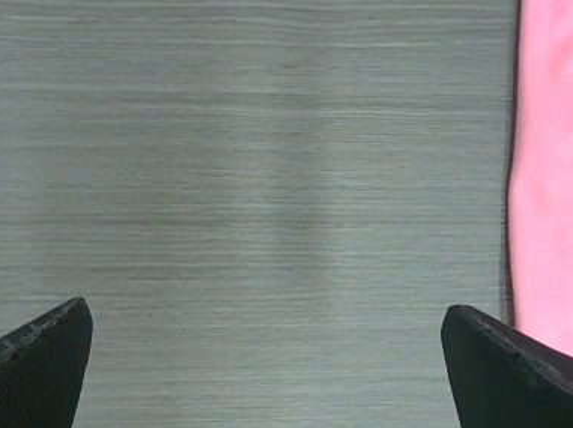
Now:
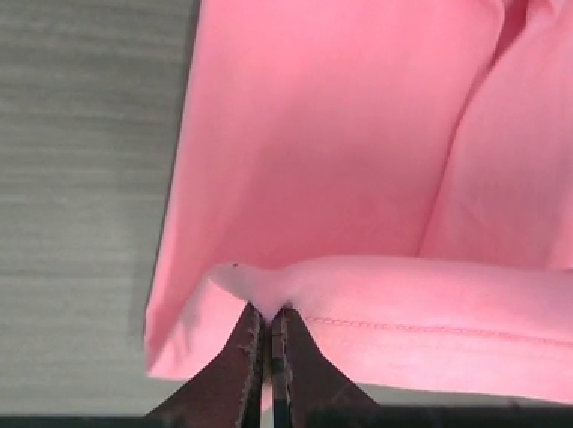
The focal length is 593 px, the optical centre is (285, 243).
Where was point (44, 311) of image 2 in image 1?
[417, 140]
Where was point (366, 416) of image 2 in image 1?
on the gripper
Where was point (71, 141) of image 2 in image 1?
out of view
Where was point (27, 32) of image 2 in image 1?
out of view
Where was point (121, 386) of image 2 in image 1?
[475, 215]
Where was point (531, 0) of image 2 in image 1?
out of view
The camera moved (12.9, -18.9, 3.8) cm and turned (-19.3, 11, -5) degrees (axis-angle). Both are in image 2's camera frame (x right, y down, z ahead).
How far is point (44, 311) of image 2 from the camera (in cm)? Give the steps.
Same point in image 1: (417, 140)
Lens distortion: small
Corrected for the turn = (417, 140) rotated by (19.3, -11, 5) degrees = (327, -73)
Disparity in y = -73 - 311 = -384 px
Pixels from centre = -73 - 243 = -316 px
Depth = (focal length * move down - pixels from centre * move ahead) / disparity = (593 * (-18.9) - (-316) * 3.8) / (-384) = (-11207.7 - (-1200.8)) / (-384) = -10006.9 / (-384) = 26.1 cm
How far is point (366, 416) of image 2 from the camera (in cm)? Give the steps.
Same point in image 1: it moves with the camera, so can't triangulate
Estimated depth: about 3.4 cm
